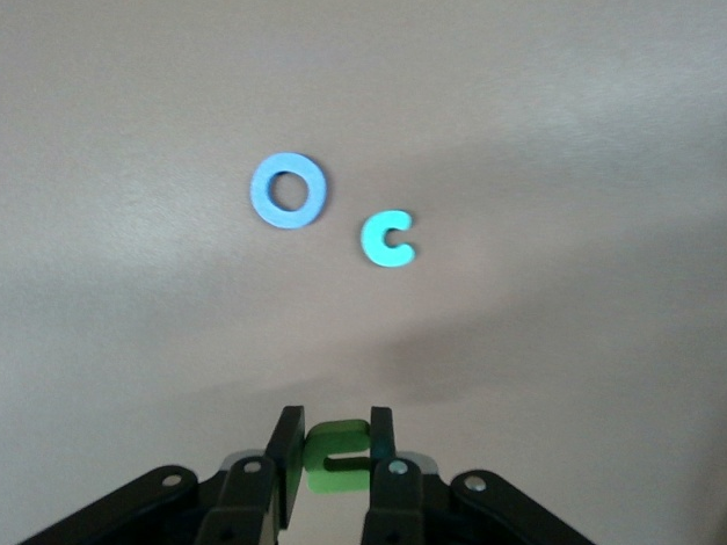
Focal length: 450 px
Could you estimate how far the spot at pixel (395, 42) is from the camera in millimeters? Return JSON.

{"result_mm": 192}

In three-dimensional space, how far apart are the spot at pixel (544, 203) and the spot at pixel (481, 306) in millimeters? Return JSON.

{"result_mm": 54}

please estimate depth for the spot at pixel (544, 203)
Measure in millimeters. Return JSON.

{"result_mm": 200}

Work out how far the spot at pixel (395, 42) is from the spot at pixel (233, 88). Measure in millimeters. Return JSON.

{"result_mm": 73}

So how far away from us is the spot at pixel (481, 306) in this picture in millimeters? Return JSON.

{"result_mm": 208}

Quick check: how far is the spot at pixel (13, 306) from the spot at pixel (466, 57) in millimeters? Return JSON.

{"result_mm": 241}

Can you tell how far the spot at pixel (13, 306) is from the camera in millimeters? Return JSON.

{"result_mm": 216}

